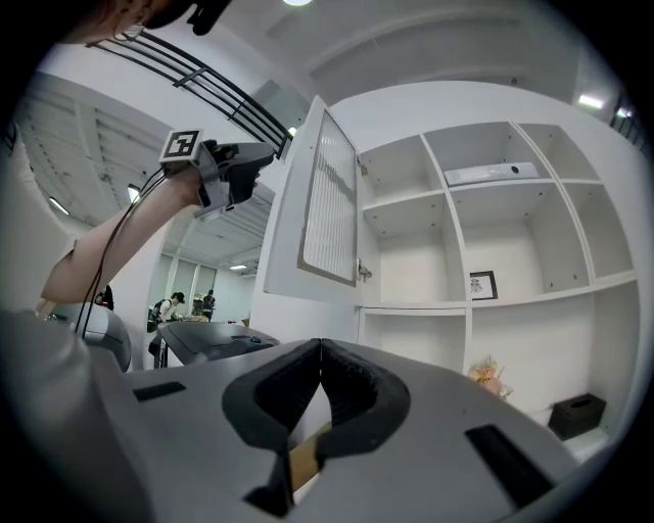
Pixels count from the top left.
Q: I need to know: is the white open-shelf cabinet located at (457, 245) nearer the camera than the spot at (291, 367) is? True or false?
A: False.
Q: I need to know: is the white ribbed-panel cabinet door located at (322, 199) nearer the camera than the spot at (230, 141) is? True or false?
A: True.
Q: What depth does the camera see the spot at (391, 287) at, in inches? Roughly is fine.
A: Roughly 24 inches.
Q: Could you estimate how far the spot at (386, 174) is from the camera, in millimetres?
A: Roughly 676 millimetres.
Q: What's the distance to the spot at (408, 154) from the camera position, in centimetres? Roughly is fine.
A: Roughly 55 centimetres.
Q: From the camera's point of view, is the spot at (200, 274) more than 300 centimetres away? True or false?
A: True.
